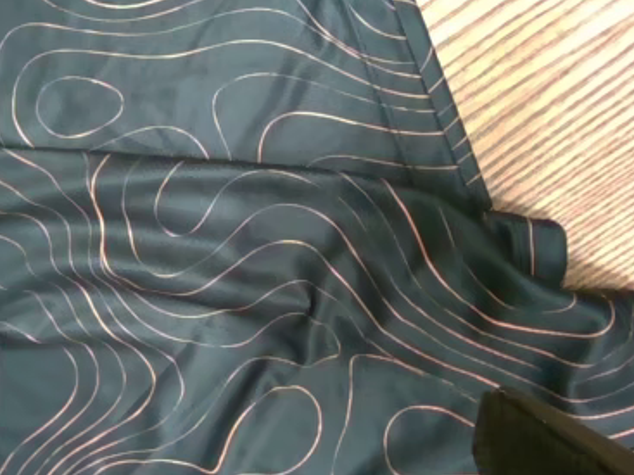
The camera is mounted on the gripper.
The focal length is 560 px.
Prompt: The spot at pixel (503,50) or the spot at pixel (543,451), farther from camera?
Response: spot at pixel (503,50)

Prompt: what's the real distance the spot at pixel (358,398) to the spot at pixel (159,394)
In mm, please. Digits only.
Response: 97

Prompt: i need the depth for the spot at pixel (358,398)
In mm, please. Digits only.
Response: 273

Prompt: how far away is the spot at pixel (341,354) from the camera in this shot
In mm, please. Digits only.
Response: 269

